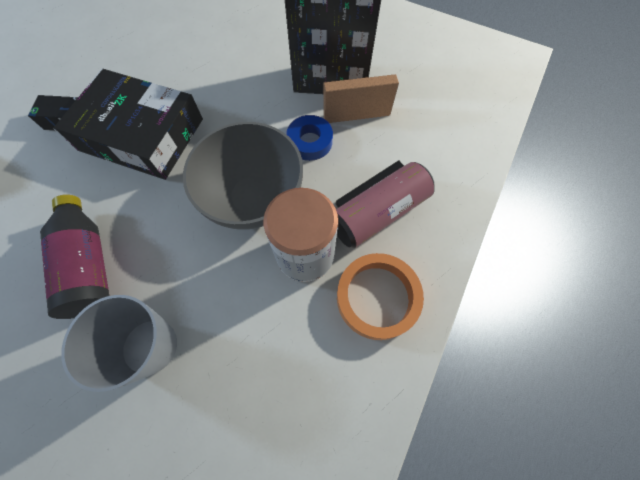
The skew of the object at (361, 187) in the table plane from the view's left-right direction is 36 deg.
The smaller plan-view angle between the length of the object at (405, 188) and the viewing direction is 55 deg.
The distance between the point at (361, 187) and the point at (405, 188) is 68 mm.
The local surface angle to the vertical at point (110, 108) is 90 deg.
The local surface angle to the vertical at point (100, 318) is 9 deg.
